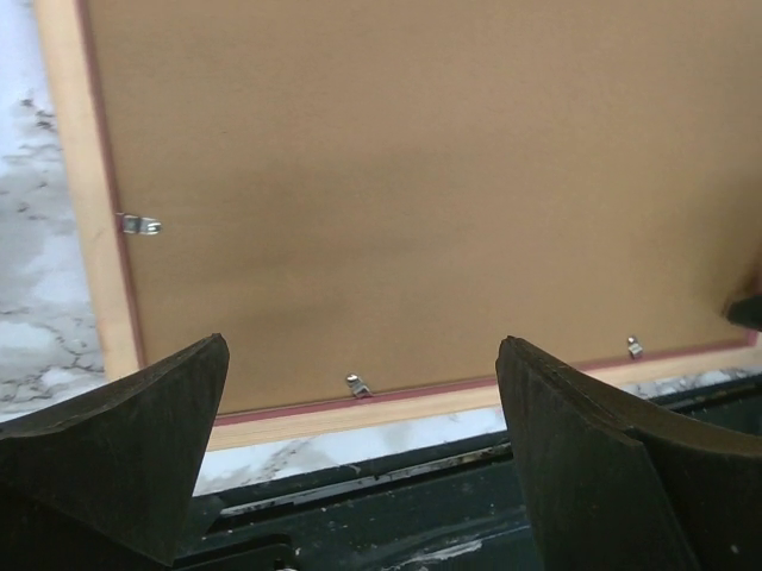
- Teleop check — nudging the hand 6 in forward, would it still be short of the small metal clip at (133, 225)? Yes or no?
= no
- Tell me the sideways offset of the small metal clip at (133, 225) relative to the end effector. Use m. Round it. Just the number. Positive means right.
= -0.12
